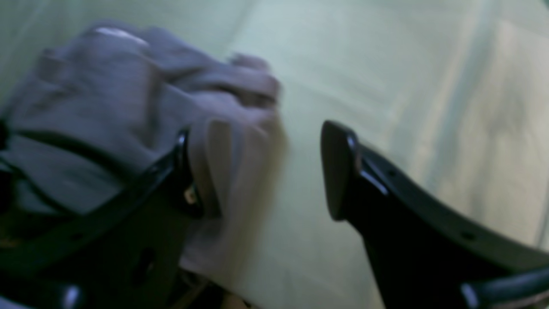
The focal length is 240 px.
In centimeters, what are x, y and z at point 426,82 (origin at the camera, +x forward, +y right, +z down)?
(25.4, 16.5, -7.9)

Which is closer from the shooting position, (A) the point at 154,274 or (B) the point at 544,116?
(A) the point at 154,274

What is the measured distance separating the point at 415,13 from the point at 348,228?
0.264 meters

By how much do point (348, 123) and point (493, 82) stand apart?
0.172 meters

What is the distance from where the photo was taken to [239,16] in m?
0.270

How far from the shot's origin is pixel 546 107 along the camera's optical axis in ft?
0.811

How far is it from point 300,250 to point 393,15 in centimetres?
28.5

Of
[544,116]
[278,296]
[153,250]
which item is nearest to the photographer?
[153,250]

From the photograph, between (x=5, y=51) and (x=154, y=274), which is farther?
(x=5, y=51)

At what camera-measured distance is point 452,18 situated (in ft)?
0.914

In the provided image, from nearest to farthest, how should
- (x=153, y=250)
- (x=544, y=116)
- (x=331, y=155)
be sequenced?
(x=153, y=250) → (x=331, y=155) → (x=544, y=116)

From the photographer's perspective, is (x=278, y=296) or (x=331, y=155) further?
(x=278, y=296)

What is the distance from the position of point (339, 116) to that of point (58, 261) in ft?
0.765

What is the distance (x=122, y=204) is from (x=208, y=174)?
2.9 cm

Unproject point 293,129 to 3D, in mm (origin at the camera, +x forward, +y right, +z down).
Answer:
(238, 18, -26)

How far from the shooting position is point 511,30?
0.275 meters

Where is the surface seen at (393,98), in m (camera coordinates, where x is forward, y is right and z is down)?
(0.249, 0.125, -0.059)

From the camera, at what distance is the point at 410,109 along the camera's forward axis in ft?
0.806

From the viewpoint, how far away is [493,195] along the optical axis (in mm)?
222

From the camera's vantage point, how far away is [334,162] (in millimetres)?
94

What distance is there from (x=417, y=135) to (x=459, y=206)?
7.6 centimetres

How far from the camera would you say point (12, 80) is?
240mm

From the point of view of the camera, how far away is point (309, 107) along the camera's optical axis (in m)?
0.244
